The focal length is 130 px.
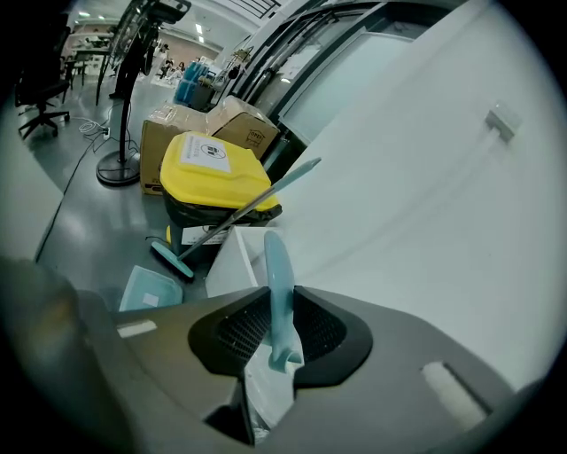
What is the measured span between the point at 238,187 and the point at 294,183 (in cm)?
18.3

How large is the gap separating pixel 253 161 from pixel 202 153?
220mm

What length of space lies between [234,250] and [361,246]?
32.1cm

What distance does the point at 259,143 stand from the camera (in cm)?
74.9

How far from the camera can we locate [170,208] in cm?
31.4

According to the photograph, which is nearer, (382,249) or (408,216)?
(408,216)

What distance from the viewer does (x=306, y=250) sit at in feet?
1.378

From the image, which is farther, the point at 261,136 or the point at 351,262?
the point at 261,136

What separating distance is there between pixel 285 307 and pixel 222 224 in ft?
1.066

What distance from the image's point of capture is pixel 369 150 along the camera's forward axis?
28.4 cm

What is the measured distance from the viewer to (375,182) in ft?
0.928

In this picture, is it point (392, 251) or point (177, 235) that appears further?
point (177, 235)

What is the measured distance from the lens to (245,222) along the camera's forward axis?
15.85 inches

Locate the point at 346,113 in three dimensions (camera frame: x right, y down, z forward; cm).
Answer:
(18.6, -32.4, 30.8)

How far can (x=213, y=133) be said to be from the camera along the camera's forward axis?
588 millimetres

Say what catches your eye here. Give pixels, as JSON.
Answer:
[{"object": "pan", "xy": [149, 289]}]

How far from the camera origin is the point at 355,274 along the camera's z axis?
12.33 inches

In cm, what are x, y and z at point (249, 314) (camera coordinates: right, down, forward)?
(-2.2, 5.9, 7.6)
